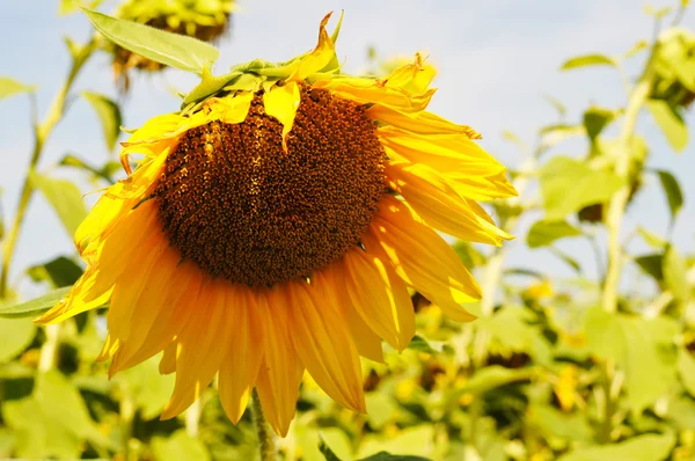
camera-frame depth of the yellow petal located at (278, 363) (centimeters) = 69.4
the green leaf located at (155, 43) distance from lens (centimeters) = 63.7
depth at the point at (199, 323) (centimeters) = 69.8
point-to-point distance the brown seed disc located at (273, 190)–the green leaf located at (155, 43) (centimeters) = 10.8
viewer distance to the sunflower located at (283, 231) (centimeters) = 68.4
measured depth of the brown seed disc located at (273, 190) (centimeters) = 67.4
